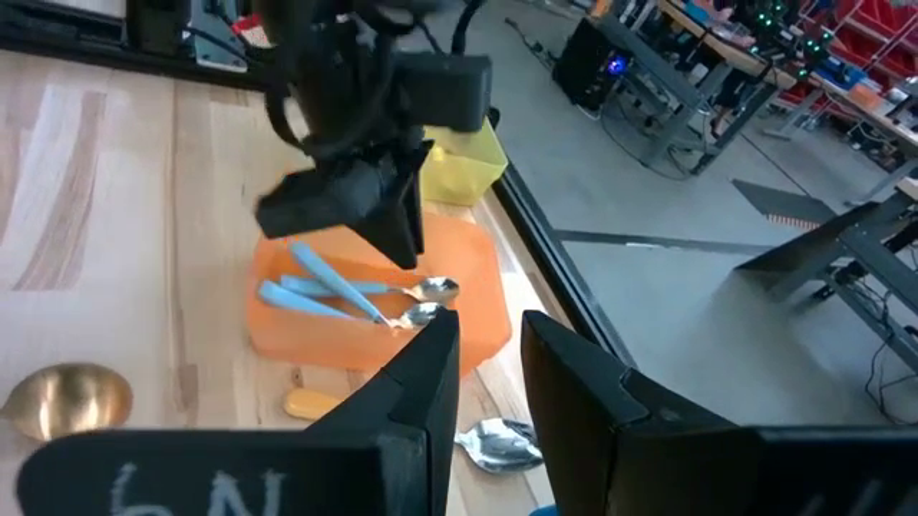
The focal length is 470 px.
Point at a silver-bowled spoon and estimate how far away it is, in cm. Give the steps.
Location: (498, 442)
Edge pixels: (489, 418), (505, 471)
Size in the image = √((505 − 489)² + (471 − 418)²) = 55 px
Actual size ≈ 3.8 cm
Distance from the camera = focal length × actual size ÷ size in the image = 470 × 3.8 ÷ 55 = 32.5 cm
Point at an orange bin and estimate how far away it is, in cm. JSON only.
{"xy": [297, 337], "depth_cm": 31.4}
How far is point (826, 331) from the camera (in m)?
2.564
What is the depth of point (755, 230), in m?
3.169
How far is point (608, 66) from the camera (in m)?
3.305
